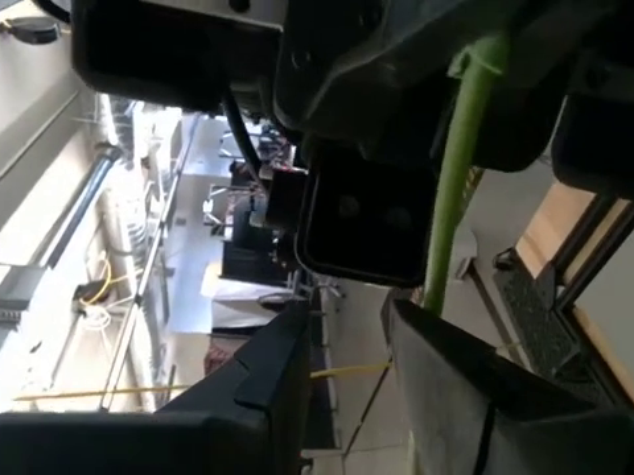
From the viewpoint of this photo, the green stem at 451,185 is 7 cm away.
The spot at 424,69 is at a depth of 7 cm.
From the green stem at 451,185 to the spot at 514,50 it is 2 cm.
The distance separating the spot at 424,69 and the spot at 390,214 is roughly 7 cm.
Between the spot at 481,322 and the spot at 390,214, the lens is nearest to the spot at 390,214.
Looking at the spot at 267,210 and the spot at 486,226, the camera sits closer to the spot at 267,210.
Between the spot at 514,50 and the spot at 502,318, the object deeper in the scene is the spot at 502,318.
